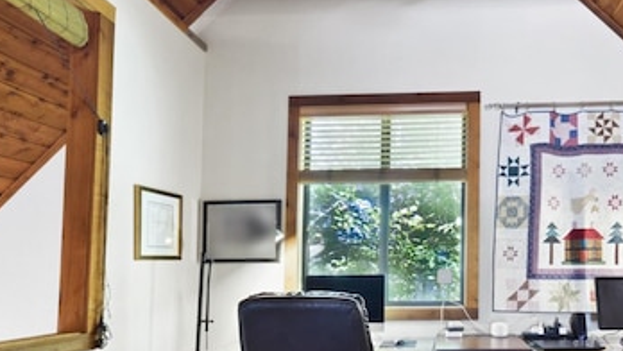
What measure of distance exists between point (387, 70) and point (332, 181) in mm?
803

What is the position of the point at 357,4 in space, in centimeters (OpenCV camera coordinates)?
(30, -113, 468)

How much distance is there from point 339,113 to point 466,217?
105 cm

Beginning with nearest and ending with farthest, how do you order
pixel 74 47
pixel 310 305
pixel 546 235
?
pixel 310 305 < pixel 74 47 < pixel 546 235

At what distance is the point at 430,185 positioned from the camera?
4.57 meters

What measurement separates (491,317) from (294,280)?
1238mm

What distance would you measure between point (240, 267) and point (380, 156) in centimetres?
115

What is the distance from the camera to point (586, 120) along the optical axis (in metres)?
4.40

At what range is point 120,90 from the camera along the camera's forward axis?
3.55 meters

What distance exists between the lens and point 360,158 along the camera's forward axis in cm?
464

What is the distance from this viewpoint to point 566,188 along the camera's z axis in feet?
14.3

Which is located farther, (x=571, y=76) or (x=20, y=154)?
(x=571, y=76)

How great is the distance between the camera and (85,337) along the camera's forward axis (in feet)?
10.4

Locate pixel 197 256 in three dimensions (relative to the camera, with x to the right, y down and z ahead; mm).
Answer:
(-732, 524, 4619)

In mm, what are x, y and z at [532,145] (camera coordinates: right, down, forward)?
(1376, -185, 4428)

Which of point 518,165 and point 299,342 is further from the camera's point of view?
point 518,165

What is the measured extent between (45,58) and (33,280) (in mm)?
1253

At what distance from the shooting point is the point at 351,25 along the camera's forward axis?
4.67 metres

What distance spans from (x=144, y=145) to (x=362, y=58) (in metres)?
1.59

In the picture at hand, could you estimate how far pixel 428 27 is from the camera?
4.59m

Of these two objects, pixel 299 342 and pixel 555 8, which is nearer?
pixel 299 342

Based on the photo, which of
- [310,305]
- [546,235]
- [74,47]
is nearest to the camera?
[310,305]

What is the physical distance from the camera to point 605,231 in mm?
4318
